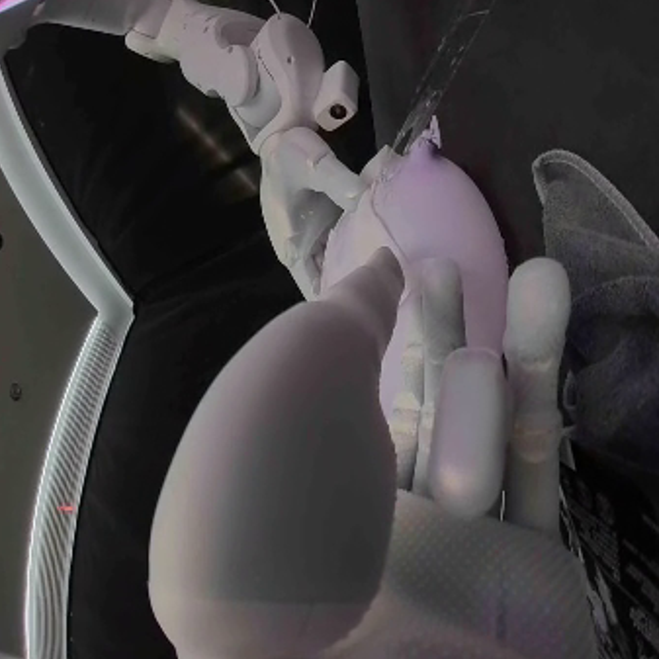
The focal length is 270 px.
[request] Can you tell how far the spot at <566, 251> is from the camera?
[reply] ~90 mm
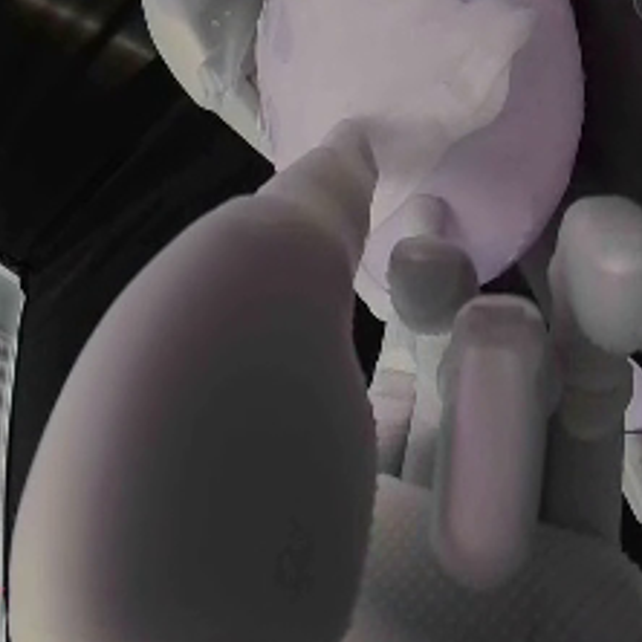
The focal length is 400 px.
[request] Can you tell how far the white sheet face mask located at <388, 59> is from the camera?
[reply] ~118 mm
